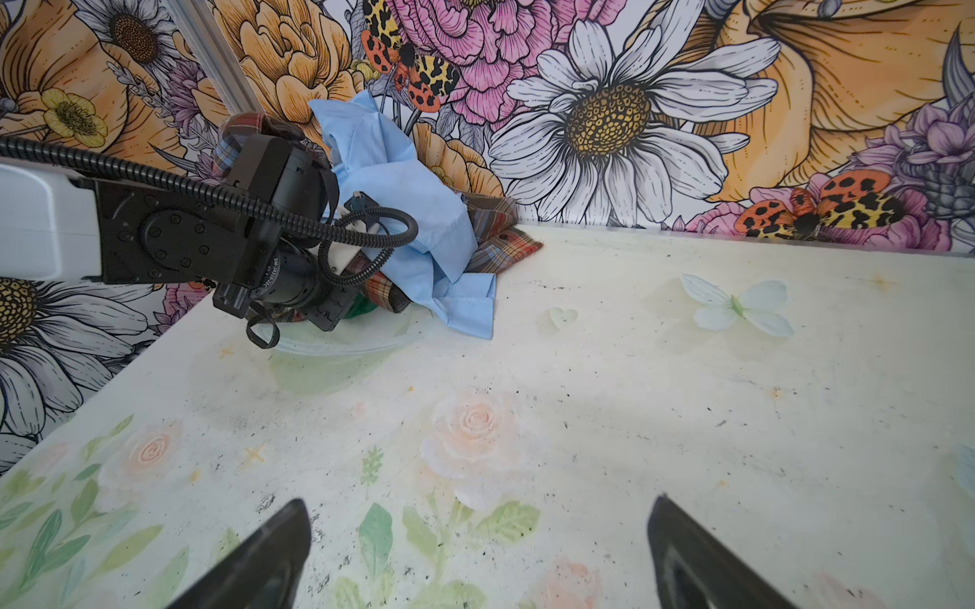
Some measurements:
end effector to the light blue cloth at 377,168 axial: 16.7 inches
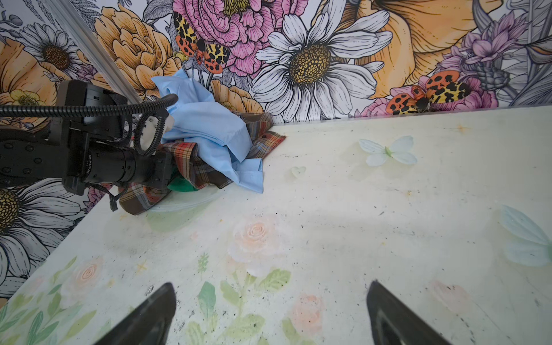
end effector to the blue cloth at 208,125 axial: 16.0 inches
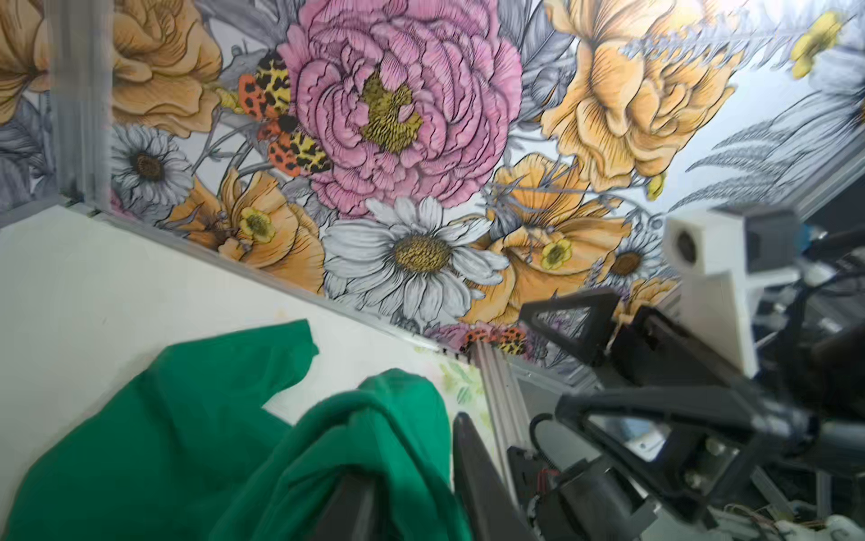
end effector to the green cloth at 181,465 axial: 4.6 inches
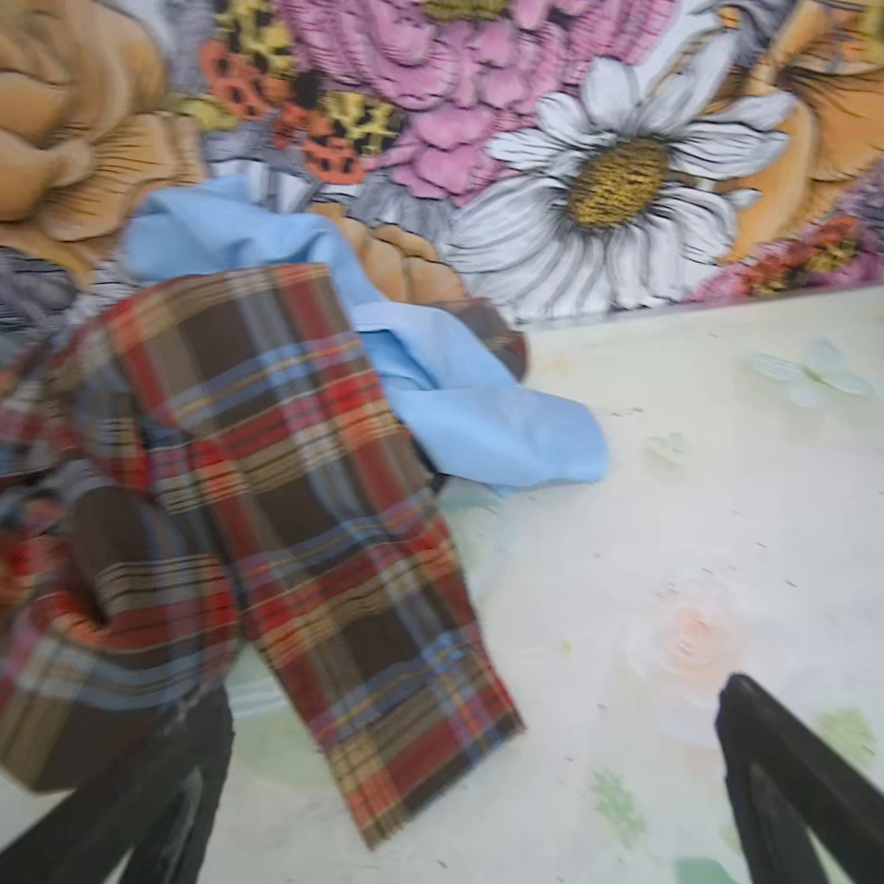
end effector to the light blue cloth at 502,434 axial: 10.3 inches
